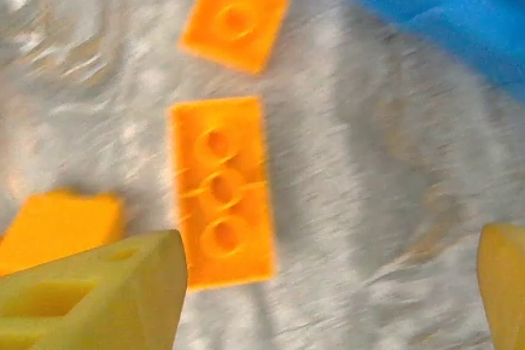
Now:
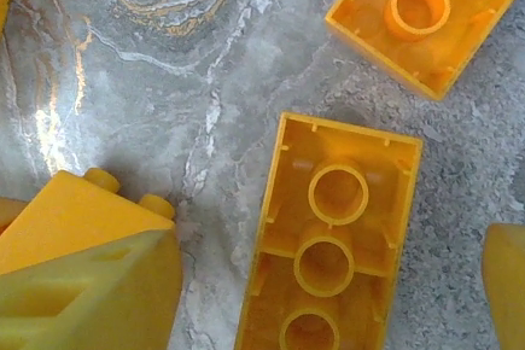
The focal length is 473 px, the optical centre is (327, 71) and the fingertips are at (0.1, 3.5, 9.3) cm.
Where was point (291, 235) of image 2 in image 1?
[196, 181]
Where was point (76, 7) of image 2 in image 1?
[11, 87]
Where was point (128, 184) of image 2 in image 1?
[80, 193]
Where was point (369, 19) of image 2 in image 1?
[208, 38]
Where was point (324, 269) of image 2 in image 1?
[221, 195]
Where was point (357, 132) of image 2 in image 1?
[217, 102]
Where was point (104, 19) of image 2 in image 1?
[34, 90]
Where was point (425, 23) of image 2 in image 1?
[242, 30]
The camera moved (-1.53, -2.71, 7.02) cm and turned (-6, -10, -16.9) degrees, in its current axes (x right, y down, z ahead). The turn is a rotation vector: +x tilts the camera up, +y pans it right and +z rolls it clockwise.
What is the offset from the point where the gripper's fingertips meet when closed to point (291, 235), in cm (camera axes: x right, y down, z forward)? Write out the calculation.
Same point in image 1: (196, 181)
Lens distortion: small
With the camera's turn undone = (196, 181) rotated by (6, 10, 16.9) degrees = (264, 99)
Parallax in y = 99 - 235 = -136 px
Pixels from centre = 99 - 71 = 28 px
Depth = (focal length * move down - pixels from centre * move ahead) / parallax = (473 * (-2.71) - 28 * 7.02) / (-136) = (-1281.83 - 196.56) / (-136) = -1478.39 / (-136) = 10.9 cm
Right of the camera = (x - centre x) * depth / focal length = (291 - 327) * 10.9 / 473 = -0.8 cm
Down from the camera = (y - centre y) * depth / focal length = (235 - 71) * 10.9 / 473 = 3.8 cm
From the fingertips = (right, down, depth) - fingertips = (-0.8, 3.8, 10.9) - (0.1, 3.5, 9.3) = (-0.9, 0.3, 1.6) cm
Between the fingers? maybe
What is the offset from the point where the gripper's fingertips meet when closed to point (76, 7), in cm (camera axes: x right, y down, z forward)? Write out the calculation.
Same point in image 1: (11, 87)
Lens distortion: small
With the camera's turn undone = (11, 87) rotated by (6, 10, 16.9) degrees = (130, -35)
Parallax in x = 130 - 76 = 54 px
Pixels from centre = 130 - 327 = -197 px
Depth = (focal length * move right - pixels from centre * move ahead) / parallax = (473 * (-1.53) - (-197) * 7.02) / 54 = (-723.69 - (-1382.94)) / 54 = 659.25 / 54 = 12.2 cm
Right of the camera = (x - centre x) * depth / focal length = (76 - 327) * 12.2 / 473 = -6.5 cm
Down from the camera = (y - centre y) * depth / focal length = (7 - 71) * 12.2 / 473 = -1.7 cm
From the fingertips = (right, down, depth) - fingertips = (-6.5, -1.7, 12.2) - (0.1, 3.5, 9.3) = (-6.6, -5.2, 2.9) cm
Between the fingers? no
